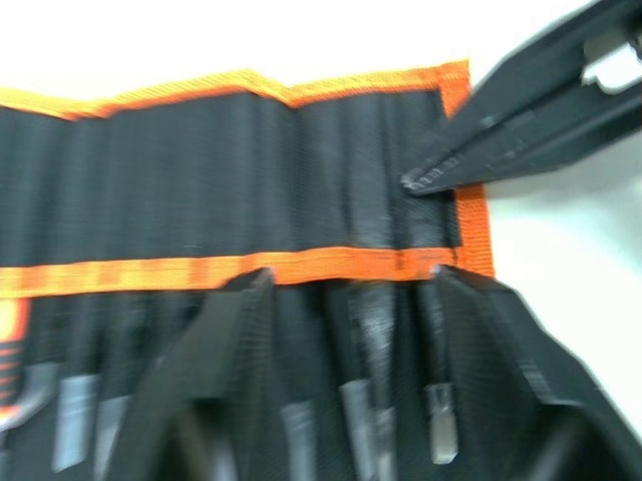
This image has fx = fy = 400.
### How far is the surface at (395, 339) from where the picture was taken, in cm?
I'd estimate 10.8 cm.

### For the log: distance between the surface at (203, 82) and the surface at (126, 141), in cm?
Straight line: 3.5 cm.

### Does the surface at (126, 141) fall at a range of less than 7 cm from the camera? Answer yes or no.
no

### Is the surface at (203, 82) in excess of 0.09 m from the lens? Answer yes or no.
yes

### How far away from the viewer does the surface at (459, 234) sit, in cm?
Close to 11.7 cm.

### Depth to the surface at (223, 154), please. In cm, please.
12.7 cm or so.

